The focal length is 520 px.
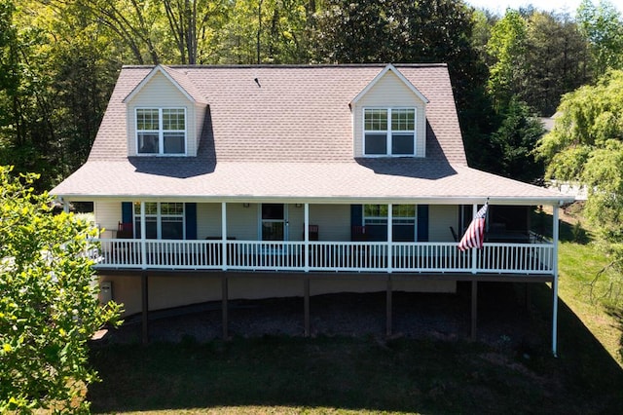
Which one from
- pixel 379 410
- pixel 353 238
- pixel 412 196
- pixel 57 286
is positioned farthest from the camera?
pixel 353 238

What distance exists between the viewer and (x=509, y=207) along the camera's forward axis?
18.0m

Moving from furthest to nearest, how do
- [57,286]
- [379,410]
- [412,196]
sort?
[412,196] → [379,410] → [57,286]

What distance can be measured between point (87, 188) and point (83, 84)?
726 inches

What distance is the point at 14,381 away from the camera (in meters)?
7.95

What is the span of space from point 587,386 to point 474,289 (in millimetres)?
3640

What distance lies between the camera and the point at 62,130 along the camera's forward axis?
102 feet

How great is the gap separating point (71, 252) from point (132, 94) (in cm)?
1071

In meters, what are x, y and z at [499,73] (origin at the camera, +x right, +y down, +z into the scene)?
(19.83, -14.09, 54.72)

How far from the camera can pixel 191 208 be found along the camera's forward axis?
56.7ft

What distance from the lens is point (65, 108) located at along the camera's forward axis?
31.2m

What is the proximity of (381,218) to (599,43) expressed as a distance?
165 ft

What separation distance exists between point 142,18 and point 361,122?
80.3ft

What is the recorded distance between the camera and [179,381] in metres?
13.2

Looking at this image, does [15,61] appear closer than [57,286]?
No

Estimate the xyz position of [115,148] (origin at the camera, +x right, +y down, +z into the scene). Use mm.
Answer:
(-7076, -2124, 18750)

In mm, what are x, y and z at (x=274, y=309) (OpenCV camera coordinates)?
(-1199, 3254, 16625)

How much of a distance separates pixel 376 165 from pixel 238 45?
105 ft

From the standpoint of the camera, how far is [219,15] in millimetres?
35750

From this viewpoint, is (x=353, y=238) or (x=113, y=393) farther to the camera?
(x=353, y=238)

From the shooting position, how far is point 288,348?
1451 centimetres

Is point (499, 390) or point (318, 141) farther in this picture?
point (318, 141)

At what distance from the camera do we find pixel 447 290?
17.5m
